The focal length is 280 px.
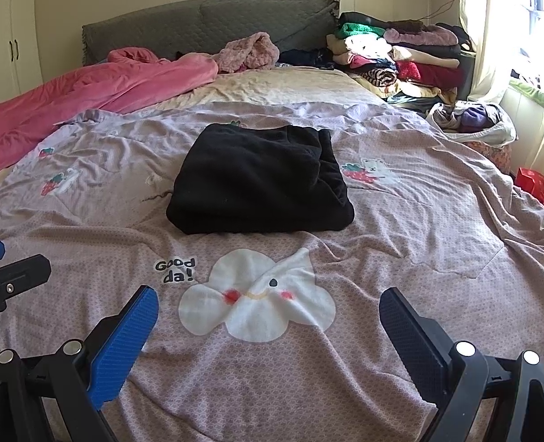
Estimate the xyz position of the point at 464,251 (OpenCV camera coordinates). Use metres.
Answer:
(0.225, 0.038, 0.263)

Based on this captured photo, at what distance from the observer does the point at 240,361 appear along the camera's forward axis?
0.193 metres

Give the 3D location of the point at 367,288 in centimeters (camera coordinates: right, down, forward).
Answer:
(8.7, 6.2, 23.6)

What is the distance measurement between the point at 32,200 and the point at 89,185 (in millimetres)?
138

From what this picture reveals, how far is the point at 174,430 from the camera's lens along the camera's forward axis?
0.147m

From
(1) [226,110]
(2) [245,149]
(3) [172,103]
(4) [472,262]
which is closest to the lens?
(4) [472,262]

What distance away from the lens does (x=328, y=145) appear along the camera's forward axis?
1.287 ft

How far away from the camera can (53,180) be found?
42.1 cm

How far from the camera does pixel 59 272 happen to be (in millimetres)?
243

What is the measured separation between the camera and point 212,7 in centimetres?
162.8

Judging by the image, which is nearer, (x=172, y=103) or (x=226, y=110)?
(x=226, y=110)

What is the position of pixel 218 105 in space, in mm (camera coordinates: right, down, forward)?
(-147, -321, 706)

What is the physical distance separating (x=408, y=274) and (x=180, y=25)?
2302mm

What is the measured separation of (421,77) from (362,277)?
1742 mm

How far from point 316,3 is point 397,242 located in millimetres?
2194

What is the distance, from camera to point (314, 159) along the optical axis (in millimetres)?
307

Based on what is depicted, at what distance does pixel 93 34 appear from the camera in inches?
62.01

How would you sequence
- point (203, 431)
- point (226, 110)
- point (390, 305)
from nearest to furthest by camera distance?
point (390, 305)
point (203, 431)
point (226, 110)

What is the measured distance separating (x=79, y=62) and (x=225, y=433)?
9.748ft

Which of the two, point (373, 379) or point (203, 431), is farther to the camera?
point (373, 379)

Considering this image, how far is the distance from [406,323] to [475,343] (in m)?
0.173

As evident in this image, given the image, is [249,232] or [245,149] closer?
[249,232]

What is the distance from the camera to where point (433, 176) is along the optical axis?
0.394 metres
